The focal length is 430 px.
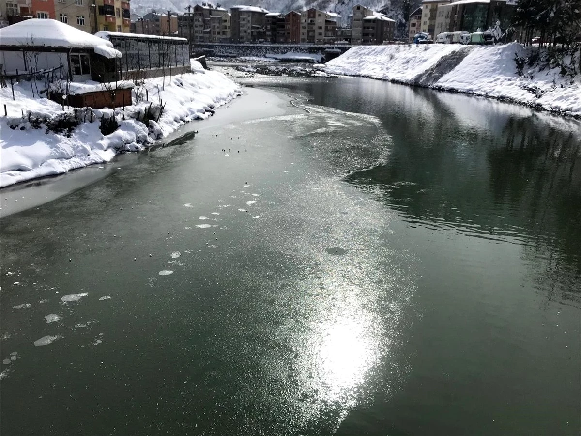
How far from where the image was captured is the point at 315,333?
765 cm

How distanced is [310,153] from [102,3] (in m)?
37.9

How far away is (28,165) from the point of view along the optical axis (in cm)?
1547

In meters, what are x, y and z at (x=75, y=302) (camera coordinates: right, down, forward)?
(-4.20, 1.65, 8.38)

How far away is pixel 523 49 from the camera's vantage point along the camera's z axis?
49.3m

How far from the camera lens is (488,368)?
696cm

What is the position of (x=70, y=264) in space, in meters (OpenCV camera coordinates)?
(-4.98, 1.06, 9.70)

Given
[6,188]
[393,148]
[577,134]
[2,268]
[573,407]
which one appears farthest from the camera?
[577,134]

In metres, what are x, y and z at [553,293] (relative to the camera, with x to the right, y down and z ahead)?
(5.62, 1.61, 9.17)

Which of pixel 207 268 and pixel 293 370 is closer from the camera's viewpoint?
pixel 293 370

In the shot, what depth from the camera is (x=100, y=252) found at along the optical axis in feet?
33.6

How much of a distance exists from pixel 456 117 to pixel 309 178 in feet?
64.1

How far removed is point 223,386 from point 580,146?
78.8 ft

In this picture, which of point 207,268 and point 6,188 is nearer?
point 207,268

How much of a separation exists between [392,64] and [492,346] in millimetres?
68878

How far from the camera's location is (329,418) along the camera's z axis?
19.7 feet

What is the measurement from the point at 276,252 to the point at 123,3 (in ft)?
169

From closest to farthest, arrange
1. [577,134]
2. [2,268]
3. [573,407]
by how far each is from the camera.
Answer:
[573,407]
[2,268]
[577,134]

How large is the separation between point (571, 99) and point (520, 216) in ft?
93.2

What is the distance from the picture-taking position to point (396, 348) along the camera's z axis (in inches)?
290

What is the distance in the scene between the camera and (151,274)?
937cm

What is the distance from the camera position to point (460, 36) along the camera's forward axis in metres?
70.8
